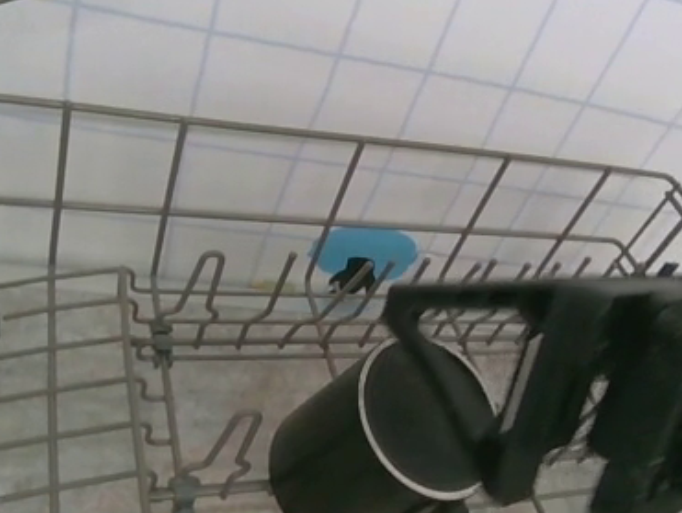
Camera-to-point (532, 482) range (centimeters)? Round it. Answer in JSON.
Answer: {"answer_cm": 19}
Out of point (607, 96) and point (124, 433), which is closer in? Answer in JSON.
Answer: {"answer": "point (124, 433)"}
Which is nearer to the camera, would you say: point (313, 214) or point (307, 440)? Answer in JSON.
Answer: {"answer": "point (307, 440)"}
